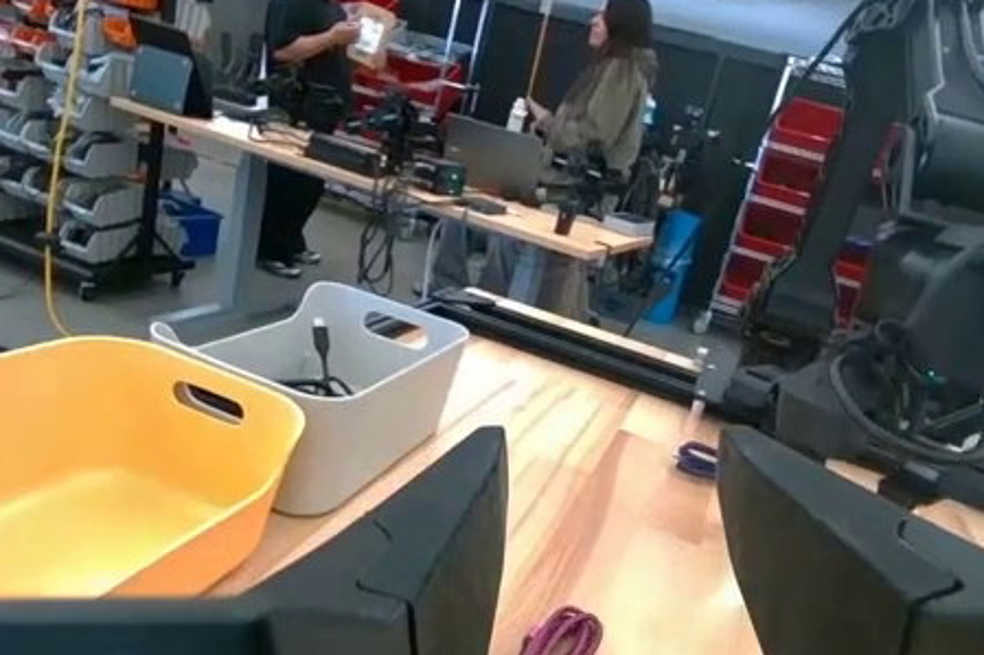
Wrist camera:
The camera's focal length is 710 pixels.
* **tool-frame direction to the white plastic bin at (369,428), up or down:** down
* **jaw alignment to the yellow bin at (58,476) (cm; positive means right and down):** (-27.5, 14.1)
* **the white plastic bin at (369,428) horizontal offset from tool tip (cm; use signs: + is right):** -12.2
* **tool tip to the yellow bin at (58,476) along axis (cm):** 22.9
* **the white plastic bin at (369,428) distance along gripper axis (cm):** 28.5
